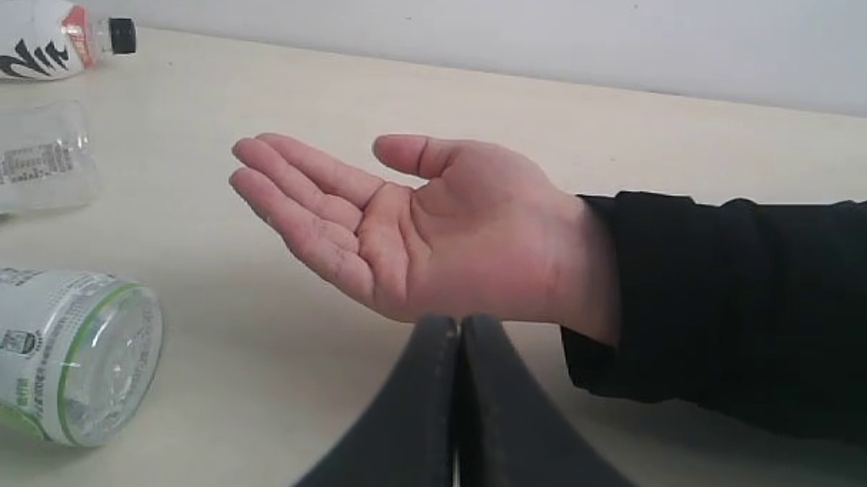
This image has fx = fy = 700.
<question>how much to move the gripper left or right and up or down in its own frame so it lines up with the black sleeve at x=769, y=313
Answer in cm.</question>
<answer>It's 11.2 centimetres to the right and 6.4 centimetres down.</answer>
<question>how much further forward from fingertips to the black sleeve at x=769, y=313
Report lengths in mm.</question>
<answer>119 millimetres more.</answer>
